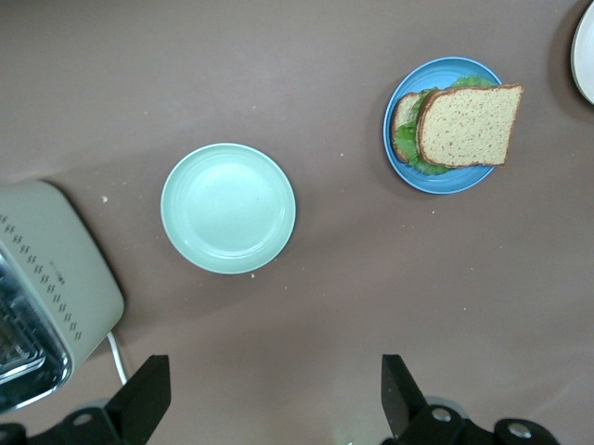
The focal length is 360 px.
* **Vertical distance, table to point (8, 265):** 6.9 in
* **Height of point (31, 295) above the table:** 6.8 in
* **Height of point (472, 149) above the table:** 2.3 in
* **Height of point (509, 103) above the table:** 2.7 in
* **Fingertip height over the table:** 16.2 in
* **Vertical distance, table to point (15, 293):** 7.1 in
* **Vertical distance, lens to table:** 21.9 in
